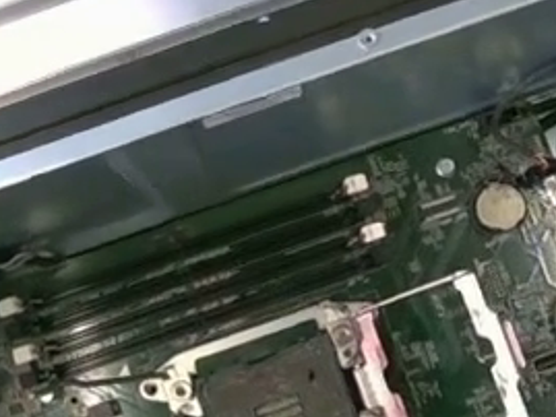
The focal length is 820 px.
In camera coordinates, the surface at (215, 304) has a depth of 33.8 cm.
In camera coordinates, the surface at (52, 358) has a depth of 33.3 cm.
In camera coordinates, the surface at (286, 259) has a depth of 33.8 cm.
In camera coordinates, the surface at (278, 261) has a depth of 33.8 cm.
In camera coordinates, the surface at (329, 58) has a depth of 20.0 cm.
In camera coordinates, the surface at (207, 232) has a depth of 34.2 cm.
